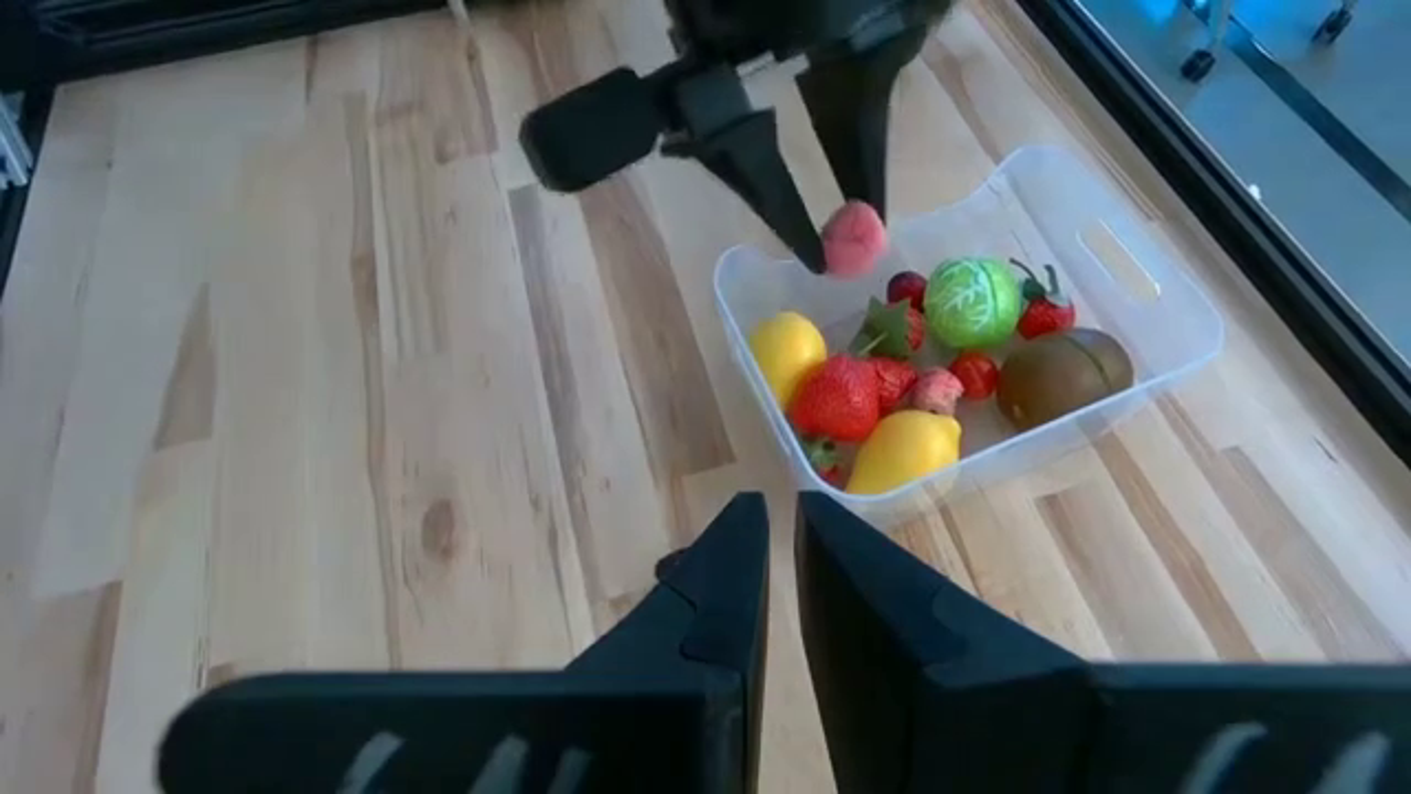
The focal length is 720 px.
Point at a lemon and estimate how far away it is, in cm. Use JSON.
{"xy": [785, 340], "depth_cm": 36.1}
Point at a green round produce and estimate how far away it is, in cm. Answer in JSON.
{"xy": [973, 287], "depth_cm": 36.3}
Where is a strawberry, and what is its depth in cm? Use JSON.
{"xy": [834, 411], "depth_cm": 35.0}
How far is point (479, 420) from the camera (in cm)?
38.8
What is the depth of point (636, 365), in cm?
40.2
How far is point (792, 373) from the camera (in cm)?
36.0
